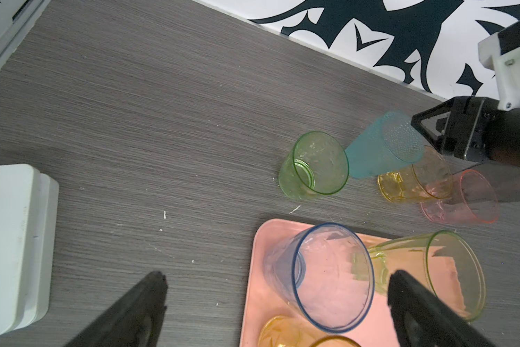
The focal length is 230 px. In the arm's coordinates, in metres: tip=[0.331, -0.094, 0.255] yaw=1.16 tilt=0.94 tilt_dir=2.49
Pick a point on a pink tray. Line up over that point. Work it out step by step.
Pink tray: pixel (374, 334)
Where the gripper would land: (214, 275)
Offset right in the picture ≈ 0.238 m
Offset up in the picture ≈ -0.075 m
Picture right, in the arm's axes = (cos(yaw), sin(yaw)) = (cos(1.16), sin(1.16)) = (0.399, 0.917)
Picture up, in the arm's axes = (-sin(yaw), cos(yaw)) = (-0.917, 0.399)
Move = offset right × picture right + offset up × picture up = 0.238 × (0.399, 0.917) + (-0.075) × (-0.917, 0.399) = (0.164, 0.188) m
Target = tip + move = (0.331, -0.094) + (0.164, 0.188) = (0.495, 0.094) m
Length of the move = √(0.164² + 0.188²) = 0.249 m
Already lined up (within 0.02 m)? 0.249 ≥ 0.02, so no
